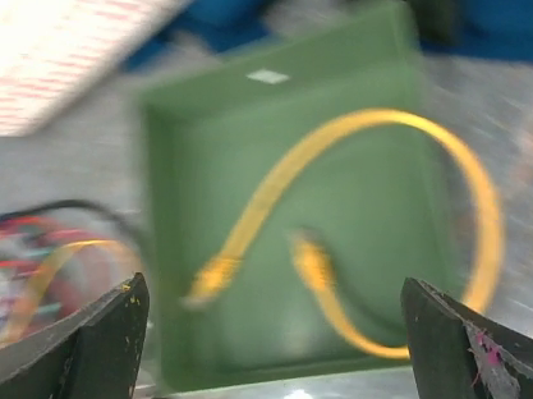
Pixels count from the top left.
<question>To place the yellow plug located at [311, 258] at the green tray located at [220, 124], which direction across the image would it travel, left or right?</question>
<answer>Left</answer>
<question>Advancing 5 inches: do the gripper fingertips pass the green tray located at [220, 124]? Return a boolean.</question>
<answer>False</answer>
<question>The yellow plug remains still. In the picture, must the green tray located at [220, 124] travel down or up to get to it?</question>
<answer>Down</answer>
